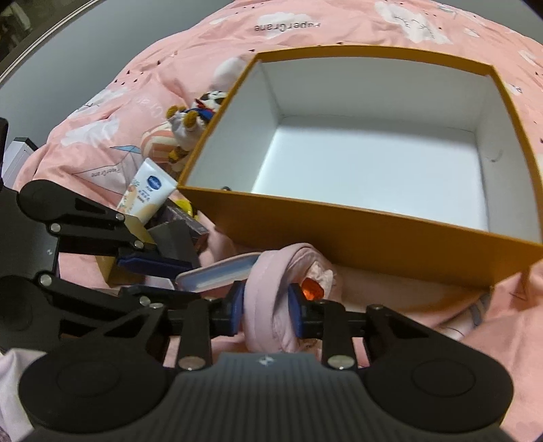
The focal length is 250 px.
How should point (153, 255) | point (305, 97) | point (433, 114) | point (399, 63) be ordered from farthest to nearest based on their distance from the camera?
point (305, 97), point (433, 114), point (399, 63), point (153, 255)

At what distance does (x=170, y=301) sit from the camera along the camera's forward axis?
6.03 inches

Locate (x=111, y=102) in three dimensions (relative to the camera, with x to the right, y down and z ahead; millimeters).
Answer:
(-343, -277, 435)

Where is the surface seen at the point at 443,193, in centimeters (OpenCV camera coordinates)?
(19.9, -3.8, 23.3)

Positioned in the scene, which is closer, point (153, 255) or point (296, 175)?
point (153, 255)

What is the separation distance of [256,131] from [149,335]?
0.931ft

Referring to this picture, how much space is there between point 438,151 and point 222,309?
0.305 m

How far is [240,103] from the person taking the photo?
265mm

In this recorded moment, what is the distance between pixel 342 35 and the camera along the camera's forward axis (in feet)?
1.404

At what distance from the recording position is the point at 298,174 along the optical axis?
310 millimetres

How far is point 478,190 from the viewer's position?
216 mm

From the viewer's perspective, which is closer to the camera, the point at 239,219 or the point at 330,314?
the point at 330,314

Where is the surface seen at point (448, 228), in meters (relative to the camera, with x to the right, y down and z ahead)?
(0.103, 0.001, 0.118)

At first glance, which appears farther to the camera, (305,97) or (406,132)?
(305,97)

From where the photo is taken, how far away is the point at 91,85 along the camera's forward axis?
1.023m

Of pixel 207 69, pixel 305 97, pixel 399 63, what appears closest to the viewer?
pixel 399 63

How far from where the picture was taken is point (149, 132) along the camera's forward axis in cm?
30.7

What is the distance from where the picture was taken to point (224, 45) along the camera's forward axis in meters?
0.466

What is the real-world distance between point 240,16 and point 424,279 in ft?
2.559

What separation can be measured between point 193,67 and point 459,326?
53.0cm

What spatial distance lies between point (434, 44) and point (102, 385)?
0.782 m

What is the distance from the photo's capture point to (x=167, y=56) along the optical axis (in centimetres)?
55.7

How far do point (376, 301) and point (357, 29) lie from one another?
577mm
